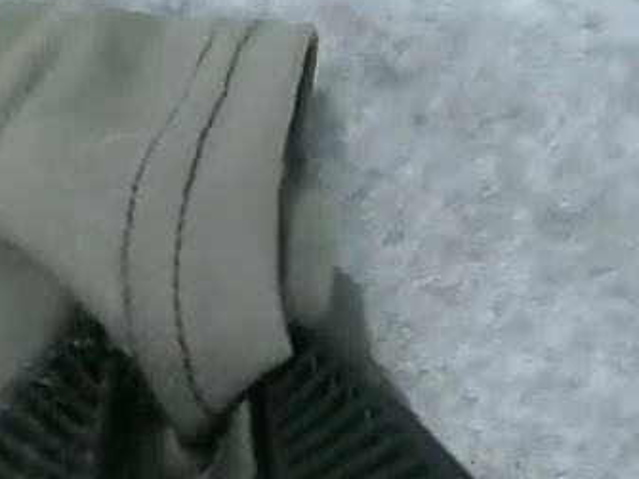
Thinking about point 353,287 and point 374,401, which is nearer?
point 374,401

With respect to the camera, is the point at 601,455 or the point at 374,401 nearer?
the point at 374,401

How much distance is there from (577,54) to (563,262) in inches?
1.95

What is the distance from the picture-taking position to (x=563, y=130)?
21.0cm

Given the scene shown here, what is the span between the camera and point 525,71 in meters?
0.205

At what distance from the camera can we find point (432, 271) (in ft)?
0.681

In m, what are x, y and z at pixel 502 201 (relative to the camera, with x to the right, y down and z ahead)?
(0.043, -0.009, 0.209)

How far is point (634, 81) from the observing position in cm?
21.2

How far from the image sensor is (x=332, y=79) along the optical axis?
195mm

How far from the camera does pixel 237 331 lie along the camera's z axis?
0.124 m

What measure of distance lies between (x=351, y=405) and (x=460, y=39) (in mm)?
116

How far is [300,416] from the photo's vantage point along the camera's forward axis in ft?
0.356

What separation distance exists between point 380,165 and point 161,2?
6.1cm

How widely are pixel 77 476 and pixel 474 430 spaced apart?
5.44 inches

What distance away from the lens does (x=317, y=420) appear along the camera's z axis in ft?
0.353

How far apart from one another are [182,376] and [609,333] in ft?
0.432

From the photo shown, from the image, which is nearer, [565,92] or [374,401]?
[374,401]

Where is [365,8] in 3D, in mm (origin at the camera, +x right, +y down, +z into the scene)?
(10, -52, 194)

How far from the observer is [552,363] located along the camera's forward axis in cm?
21.8

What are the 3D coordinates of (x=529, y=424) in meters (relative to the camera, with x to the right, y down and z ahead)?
(0.051, 0.045, 0.220)

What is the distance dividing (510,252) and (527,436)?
46 mm
